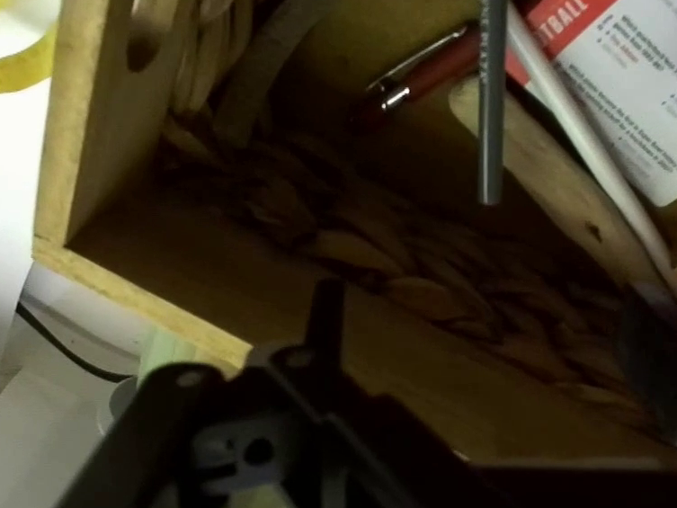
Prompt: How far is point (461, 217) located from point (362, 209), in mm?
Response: 44 mm.

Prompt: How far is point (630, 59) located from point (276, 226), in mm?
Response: 127 mm.

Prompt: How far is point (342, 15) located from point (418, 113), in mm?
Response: 44 mm.

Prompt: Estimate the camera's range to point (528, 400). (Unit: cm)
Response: 20.4 cm.

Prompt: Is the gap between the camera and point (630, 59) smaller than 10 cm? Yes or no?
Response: No.

